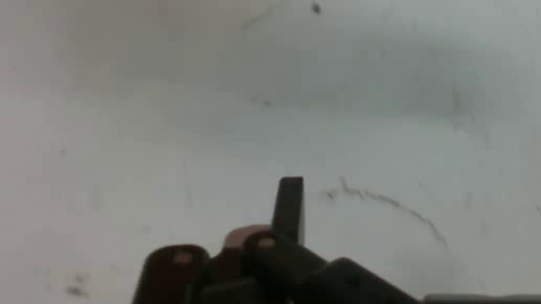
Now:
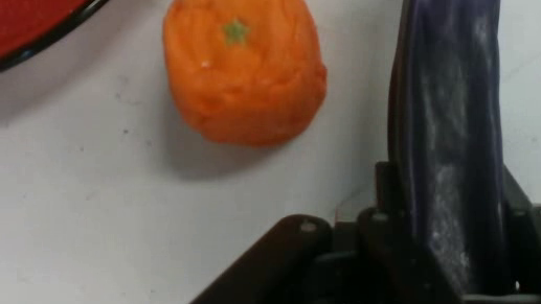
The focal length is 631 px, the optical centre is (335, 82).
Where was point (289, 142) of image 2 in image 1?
out of view
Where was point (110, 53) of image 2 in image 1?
out of view
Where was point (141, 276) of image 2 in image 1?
[68, 64]
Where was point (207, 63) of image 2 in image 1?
out of view
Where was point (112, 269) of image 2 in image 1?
[42, 55]
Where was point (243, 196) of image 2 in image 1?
[166, 6]
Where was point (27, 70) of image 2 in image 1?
out of view
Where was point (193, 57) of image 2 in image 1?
out of view
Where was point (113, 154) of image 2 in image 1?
out of view
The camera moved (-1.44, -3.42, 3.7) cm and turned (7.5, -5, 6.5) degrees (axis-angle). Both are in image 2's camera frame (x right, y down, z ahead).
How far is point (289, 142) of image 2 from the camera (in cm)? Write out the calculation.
Same point in image 1: out of view, so can't triangulate
Depth by eye ≈ 24.9 cm
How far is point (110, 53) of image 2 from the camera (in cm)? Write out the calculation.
Same point in image 1: out of view, so can't triangulate
Depth by eye ≈ 26.5 cm
